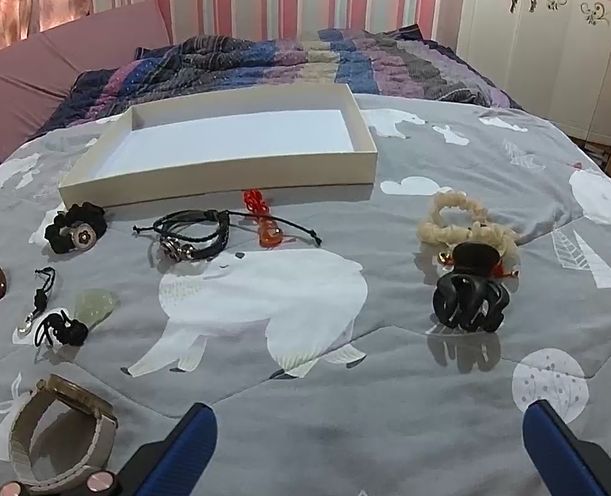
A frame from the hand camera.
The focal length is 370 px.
the spot at 446,73-the spot at 416,24 closer to camera = The spot at 446,73
depth reading for the spot at 318,201 = 32.8 cm
the spot at 610,360 depth value = 18.4 cm
camera distance difference the spot at 183,118 vs the spot at 438,311 = 28.8 cm
